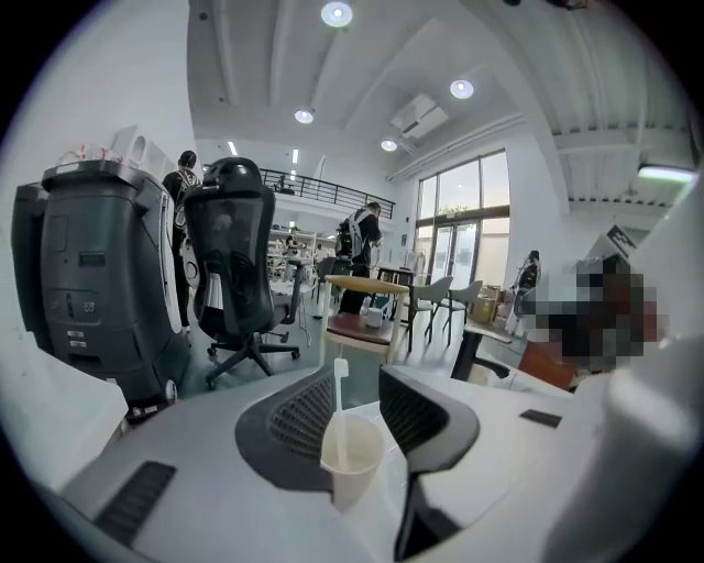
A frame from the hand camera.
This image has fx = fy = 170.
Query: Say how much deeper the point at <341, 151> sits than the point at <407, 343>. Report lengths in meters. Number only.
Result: 3.50
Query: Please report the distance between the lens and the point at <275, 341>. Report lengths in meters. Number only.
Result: 1.32
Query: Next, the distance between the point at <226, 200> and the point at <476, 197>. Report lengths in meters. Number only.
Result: 5.41
